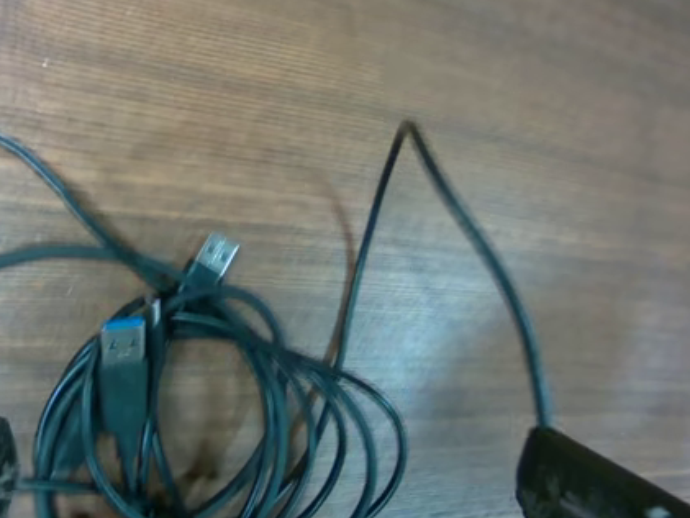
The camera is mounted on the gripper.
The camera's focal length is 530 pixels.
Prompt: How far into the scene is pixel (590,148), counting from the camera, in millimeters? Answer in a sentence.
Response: The camera is separated from pixel (590,148) by 314 millimeters.

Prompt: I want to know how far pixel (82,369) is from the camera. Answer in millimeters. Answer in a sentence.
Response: The range from the camera to pixel (82,369) is 161 millimeters.

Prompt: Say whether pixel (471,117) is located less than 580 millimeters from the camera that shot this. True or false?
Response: true

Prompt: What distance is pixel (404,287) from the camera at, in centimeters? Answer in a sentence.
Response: The estimated depth of pixel (404,287) from the camera is 24.3 centimeters.

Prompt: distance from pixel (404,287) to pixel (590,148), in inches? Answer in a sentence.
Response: As the crow flies, pixel (404,287) to pixel (590,148) is 5.9 inches.

